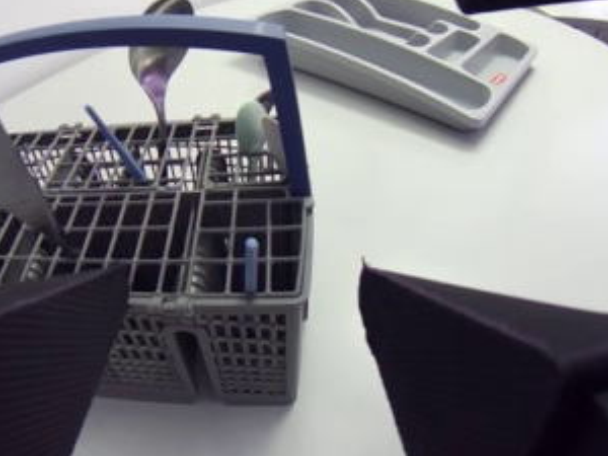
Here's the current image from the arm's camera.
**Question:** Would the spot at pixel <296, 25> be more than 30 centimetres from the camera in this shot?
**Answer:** yes

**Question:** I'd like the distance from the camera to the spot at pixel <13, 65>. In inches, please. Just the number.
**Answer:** 22.5

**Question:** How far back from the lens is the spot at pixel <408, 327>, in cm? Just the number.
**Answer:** 8.8

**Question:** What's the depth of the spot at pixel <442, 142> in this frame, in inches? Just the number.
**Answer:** 18.8

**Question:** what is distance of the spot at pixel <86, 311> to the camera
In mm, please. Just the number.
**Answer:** 81

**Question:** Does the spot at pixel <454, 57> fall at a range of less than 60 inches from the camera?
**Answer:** yes

